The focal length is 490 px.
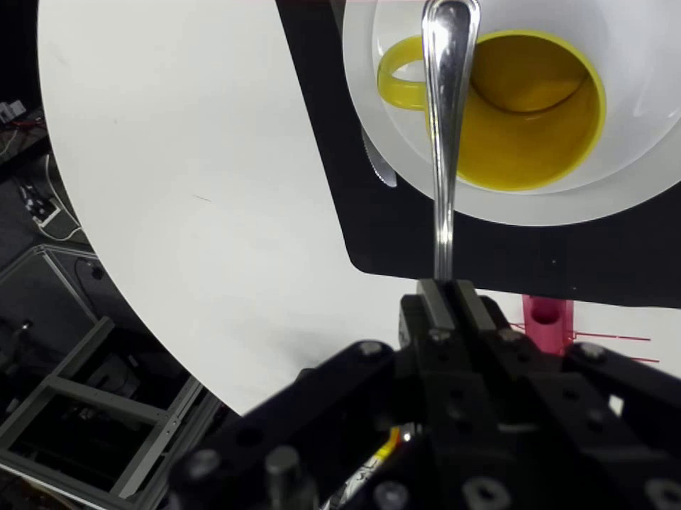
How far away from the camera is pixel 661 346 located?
44.0 centimetres

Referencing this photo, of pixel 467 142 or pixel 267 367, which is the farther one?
pixel 267 367

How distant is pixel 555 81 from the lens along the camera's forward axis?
0.969ft

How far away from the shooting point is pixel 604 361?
0.115 metres

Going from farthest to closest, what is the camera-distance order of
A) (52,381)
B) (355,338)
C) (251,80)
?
(52,381) → (355,338) → (251,80)

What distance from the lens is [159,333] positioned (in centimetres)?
83.6

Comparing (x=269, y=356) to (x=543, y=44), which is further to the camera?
(x=269, y=356)

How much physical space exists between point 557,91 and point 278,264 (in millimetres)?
363

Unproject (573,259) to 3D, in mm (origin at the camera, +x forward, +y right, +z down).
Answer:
(405, 196, 4)

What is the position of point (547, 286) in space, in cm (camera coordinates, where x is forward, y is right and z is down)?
(43.5, 18.7, 2.9)

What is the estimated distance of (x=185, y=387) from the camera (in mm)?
2270

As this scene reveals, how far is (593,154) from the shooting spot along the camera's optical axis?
1.031 ft

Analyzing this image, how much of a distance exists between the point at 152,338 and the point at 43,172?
3.653 ft

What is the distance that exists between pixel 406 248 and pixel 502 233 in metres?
0.096

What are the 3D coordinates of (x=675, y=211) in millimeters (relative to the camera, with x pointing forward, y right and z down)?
(345, 242, -31)

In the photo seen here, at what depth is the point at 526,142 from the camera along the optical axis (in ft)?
0.927

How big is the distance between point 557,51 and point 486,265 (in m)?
0.208

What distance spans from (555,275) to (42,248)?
2.568m

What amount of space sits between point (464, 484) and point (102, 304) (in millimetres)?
3037

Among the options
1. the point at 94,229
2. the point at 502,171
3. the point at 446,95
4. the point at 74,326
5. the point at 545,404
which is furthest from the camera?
the point at 74,326

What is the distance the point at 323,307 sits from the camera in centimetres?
59.8

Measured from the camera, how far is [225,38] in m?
0.390

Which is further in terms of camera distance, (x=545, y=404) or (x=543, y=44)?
(x=543, y=44)
